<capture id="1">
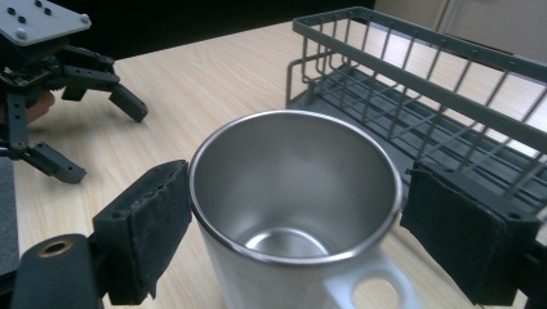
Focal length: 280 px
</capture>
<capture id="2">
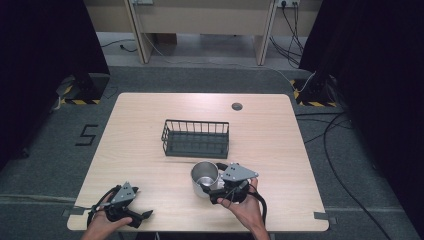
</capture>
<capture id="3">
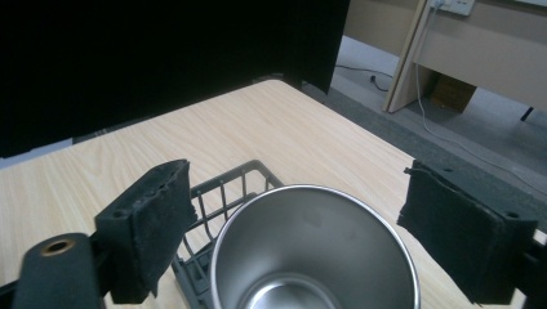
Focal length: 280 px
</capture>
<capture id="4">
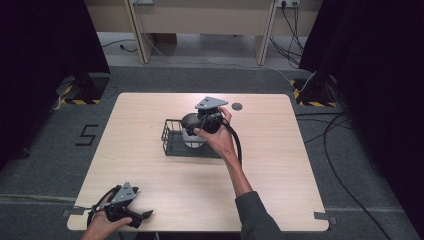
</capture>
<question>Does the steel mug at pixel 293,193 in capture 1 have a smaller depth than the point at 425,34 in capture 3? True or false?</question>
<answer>true</answer>
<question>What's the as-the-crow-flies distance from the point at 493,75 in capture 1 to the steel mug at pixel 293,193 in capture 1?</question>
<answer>approximately 42.4 centimeters</answer>
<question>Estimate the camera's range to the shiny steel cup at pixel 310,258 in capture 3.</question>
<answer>approximately 16.9 centimeters</answer>
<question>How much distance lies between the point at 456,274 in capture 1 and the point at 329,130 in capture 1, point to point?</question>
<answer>approximately 8.7 centimeters</answer>
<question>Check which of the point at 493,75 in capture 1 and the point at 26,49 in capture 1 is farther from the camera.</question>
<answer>the point at 493,75 in capture 1</answer>
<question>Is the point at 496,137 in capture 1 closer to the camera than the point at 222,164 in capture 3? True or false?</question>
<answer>true</answer>
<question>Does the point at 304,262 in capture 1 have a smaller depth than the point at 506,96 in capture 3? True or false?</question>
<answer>true</answer>
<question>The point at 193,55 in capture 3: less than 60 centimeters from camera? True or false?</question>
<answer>false</answer>
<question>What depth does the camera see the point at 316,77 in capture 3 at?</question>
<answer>approximately 162.5 centimeters</answer>
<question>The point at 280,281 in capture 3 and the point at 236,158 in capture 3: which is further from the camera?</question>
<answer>the point at 236,158 in capture 3</answer>
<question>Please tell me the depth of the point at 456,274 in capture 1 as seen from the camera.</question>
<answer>approximately 7.3 centimeters</answer>
